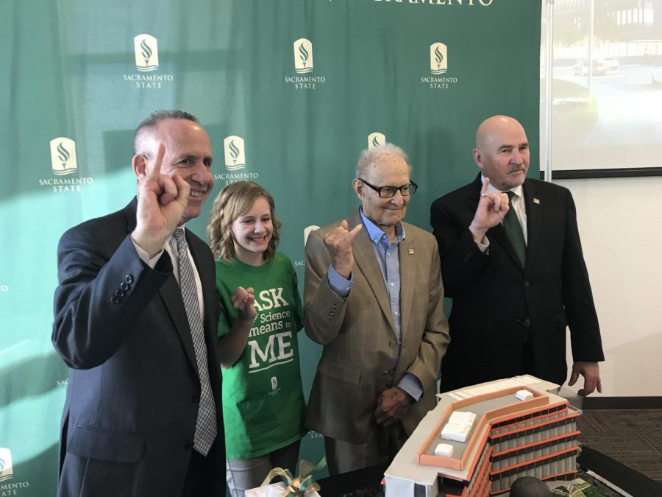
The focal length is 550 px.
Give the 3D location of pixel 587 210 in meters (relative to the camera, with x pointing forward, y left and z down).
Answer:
(4.17, -1.95, -0.29)

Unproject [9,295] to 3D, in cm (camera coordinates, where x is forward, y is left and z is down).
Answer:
(272, 160, 23)

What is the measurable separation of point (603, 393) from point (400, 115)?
9.52 ft

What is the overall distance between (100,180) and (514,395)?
2261mm

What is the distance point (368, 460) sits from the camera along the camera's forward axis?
7.05 ft

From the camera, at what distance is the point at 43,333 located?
9.04 feet

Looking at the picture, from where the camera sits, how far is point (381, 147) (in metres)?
2.28

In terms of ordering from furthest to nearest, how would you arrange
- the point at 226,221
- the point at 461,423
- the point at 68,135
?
1. the point at 68,135
2. the point at 226,221
3. the point at 461,423

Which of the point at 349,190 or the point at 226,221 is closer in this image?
the point at 226,221

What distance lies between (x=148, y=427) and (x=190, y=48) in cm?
208

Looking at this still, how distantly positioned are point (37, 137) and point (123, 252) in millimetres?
1931

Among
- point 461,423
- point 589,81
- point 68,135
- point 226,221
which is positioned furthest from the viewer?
point 589,81

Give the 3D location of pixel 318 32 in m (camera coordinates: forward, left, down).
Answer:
(2.91, 0.06, -1.15)

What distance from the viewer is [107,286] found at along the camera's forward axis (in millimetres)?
1122

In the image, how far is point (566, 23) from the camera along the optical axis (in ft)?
13.2

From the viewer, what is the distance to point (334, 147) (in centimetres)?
299

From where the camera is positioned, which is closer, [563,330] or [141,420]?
[141,420]

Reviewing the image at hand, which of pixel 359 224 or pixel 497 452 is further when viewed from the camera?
pixel 359 224

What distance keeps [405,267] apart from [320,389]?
593 mm

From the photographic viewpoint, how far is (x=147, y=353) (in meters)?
1.36

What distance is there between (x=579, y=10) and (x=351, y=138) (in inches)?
89.3

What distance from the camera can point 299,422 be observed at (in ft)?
7.13

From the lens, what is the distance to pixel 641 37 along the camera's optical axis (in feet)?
13.2
